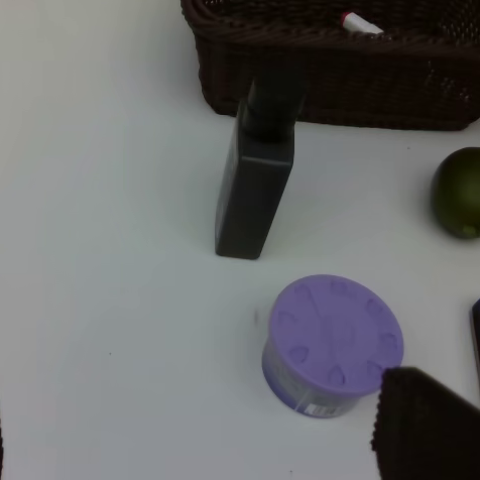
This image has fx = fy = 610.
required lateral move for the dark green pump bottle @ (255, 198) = right
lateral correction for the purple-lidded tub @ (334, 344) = right
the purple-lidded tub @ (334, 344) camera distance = 34.6 cm
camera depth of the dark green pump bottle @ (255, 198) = 38.1 cm
